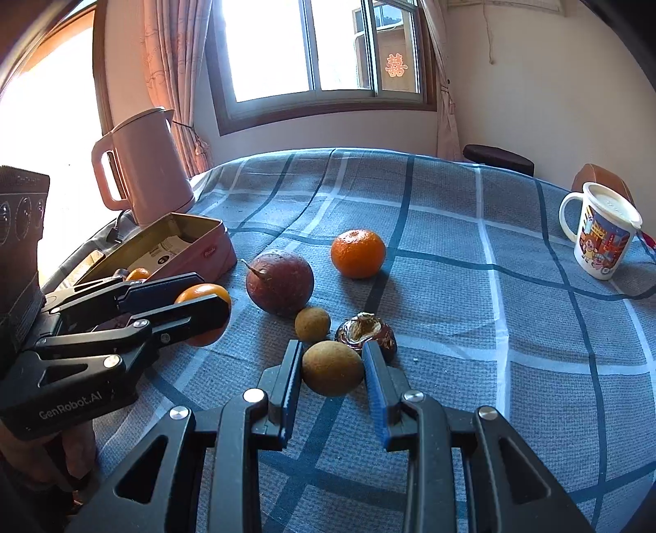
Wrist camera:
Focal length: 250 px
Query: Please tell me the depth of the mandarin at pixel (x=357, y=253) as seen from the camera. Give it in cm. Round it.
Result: I'd estimate 20 centimeters.
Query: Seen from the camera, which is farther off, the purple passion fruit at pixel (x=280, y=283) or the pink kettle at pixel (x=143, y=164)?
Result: The pink kettle is the more distant one.
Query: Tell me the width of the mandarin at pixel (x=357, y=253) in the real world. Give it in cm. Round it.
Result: About 5 centimeters.
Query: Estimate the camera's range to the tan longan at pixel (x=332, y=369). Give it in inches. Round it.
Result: 4 inches from the camera.
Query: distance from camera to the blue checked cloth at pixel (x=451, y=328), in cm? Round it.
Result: It's roughly 17 centimeters from the lens.
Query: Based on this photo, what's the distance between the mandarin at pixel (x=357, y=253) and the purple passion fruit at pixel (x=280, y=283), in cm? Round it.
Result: It's about 7 centimeters.
